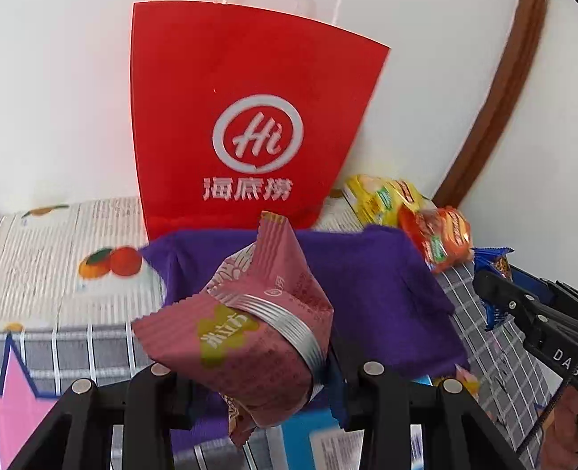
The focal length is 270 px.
Tell me the distance from the camera to the purple cloth tray located at (x=383, y=285). Roughly is fine.
Answer: The purple cloth tray located at (x=383, y=285) appears at a camera distance of 14 inches.
What is the distance between the camera and pixel (x=239, y=300)? Roughly is fine.
Answer: Pixel (x=239, y=300) sits 3 inches from the camera.
Based on this photo, what's the distance between the purple cloth tray located at (x=383, y=285) and the pink snack packet located at (x=253, y=330)? Roughly is fine.
Answer: The Euclidean distance from the purple cloth tray located at (x=383, y=285) to the pink snack packet located at (x=253, y=330) measures 12 inches.
Roughly how far is pixel (x=454, y=141) from pixel (x=135, y=261) in the actual scene? Roughly is fine.
Answer: A straight line from pixel (x=454, y=141) to pixel (x=135, y=261) would be 27 inches long.
Is the pink snack packet located at (x=253, y=330) in front of pixel (x=230, y=49), as seen from the camera?
Answer: yes
Of pixel (x=381, y=387) and pixel (x=454, y=141), which one is farther from the camera?
Answer: Comparing pixel (x=381, y=387) and pixel (x=454, y=141), the more distant object is pixel (x=454, y=141).
please estimate depth for pixel (x=135, y=261)
Roughly is fine.
Answer: In this image, the depth of pixel (x=135, y=261) is roughly 11 inches.
